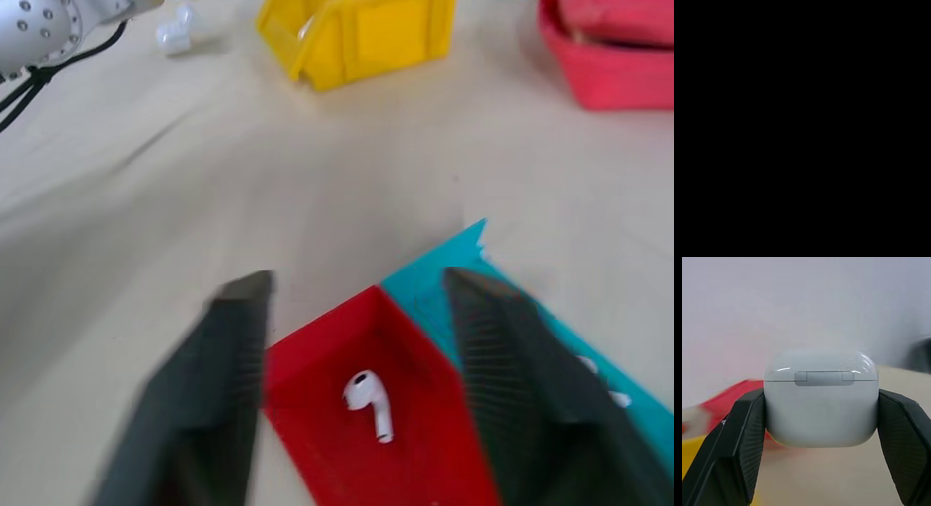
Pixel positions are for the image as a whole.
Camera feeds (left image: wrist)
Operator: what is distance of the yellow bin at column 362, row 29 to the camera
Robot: roughly 36.1 centimetres
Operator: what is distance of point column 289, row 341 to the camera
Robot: roughly 19.0 centimetres
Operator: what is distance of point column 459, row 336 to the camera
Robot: roughly 9.4 centimetres
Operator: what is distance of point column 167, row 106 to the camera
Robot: roughly 38.2 centimetres
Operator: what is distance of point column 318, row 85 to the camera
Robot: roughly 37.9 centimetres
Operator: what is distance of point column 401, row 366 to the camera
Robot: roughly 20.3 centimetres
